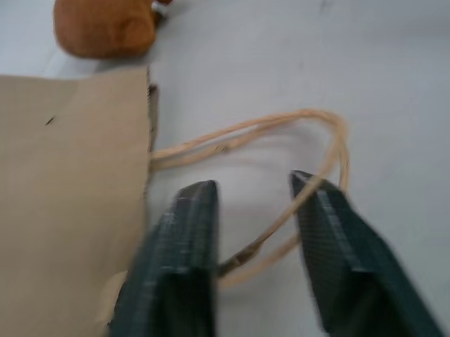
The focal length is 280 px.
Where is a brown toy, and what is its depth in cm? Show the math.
Position in the image: (93, 28)
Endpoints: (54, 29), (155, 29)
Apparent span = 155 - 54 = 101 px
Actual span ≈ 7.8 cm
Distance from the camera = focal length * actual span / apparent span = 280 * 7.8 / 101 = 21.6 cm
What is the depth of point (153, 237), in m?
0.064
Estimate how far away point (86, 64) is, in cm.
22.8
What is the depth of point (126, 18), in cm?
20.6
